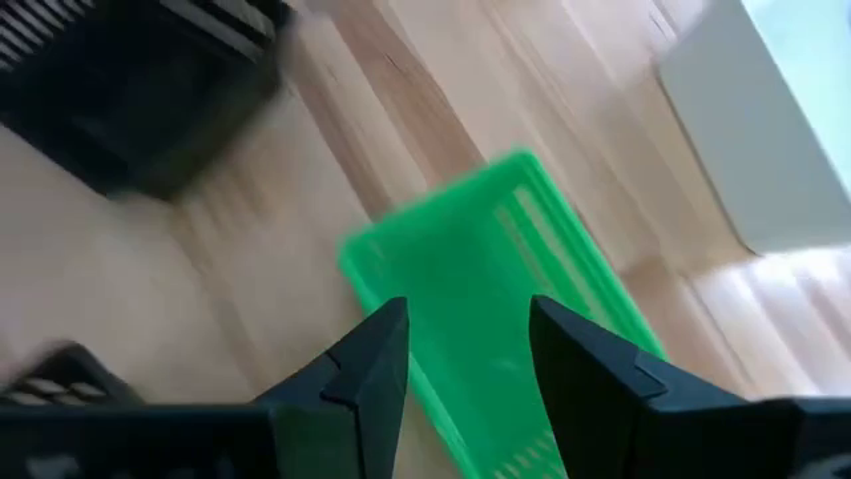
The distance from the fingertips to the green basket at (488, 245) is 170 mm.
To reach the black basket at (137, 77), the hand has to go left.
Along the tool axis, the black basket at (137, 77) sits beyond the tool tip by 170 mm.
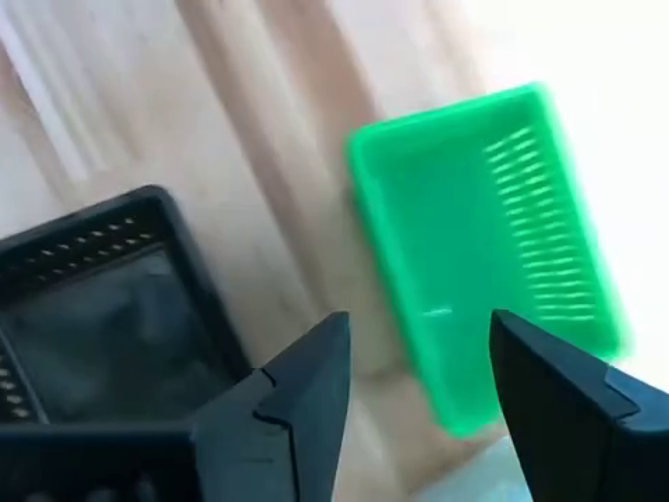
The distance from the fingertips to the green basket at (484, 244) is 196 mm.
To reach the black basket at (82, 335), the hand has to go left.
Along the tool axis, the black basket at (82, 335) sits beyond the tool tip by 104 mm.
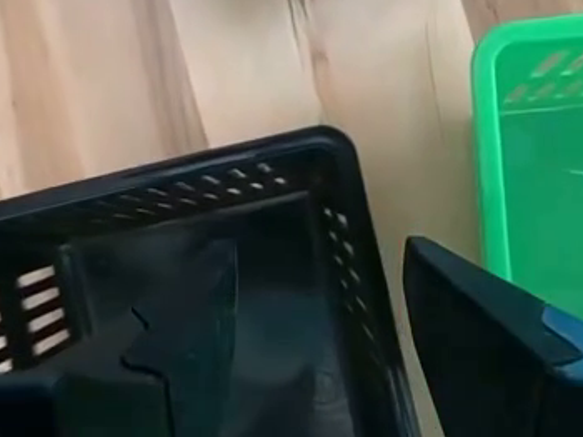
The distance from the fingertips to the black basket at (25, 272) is 104 mm.
